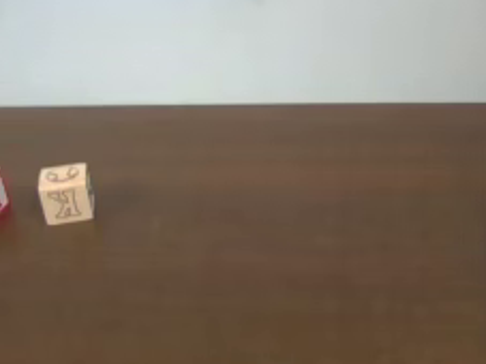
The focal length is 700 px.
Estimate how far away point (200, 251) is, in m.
0.432
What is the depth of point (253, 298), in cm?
39.2
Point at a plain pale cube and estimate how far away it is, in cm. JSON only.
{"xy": [63, 183], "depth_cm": 45.6}
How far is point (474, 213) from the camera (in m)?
0.461
